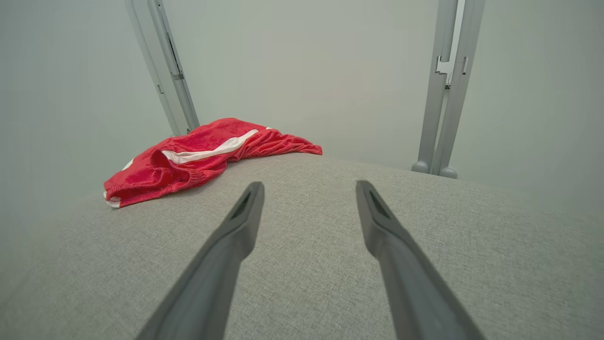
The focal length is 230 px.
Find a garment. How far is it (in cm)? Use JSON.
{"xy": [177, 165], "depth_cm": 36.4}
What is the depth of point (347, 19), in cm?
58.1
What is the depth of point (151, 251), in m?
0.259
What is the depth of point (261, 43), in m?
0.744
